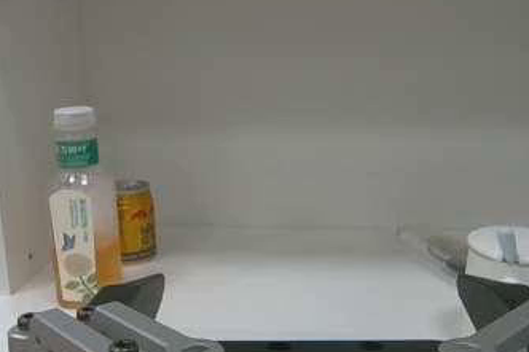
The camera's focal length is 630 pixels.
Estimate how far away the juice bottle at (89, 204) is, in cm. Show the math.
True size ≈ 6.3 cm
Endpoints: (50, 208), (115, 203)
Size in pixels = sqrt((115 - 50)^2 + (208 - 203)^2) = 65 px
Distance = focal length * true size / size in pixels = 630 * 6.3 / 65 = 61.1 cm
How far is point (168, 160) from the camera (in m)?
0.877
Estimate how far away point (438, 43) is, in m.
0.799
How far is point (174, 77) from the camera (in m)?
0.852
